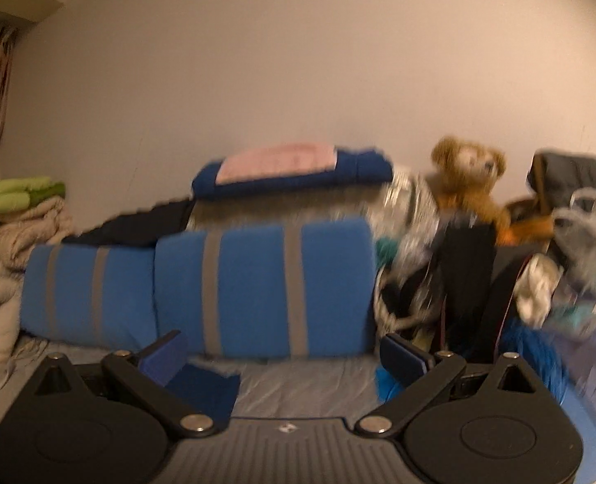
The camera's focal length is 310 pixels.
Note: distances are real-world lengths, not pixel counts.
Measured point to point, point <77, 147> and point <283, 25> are 96.7 cm apart.
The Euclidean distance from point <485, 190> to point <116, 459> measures 96.1 cm.
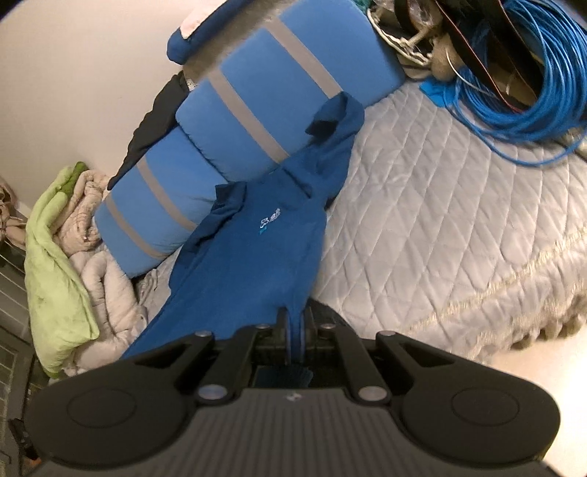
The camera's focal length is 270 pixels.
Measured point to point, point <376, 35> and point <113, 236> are 103.0 cm apart.
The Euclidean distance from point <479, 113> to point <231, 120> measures 56.4 cm.
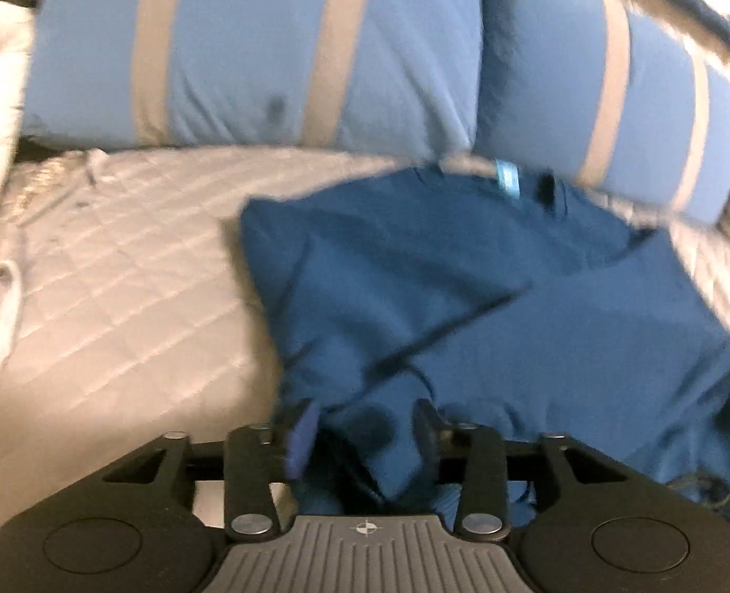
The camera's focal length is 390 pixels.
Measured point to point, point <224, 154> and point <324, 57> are 15.2 cm apart.
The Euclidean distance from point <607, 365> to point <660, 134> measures 45.1 cm.
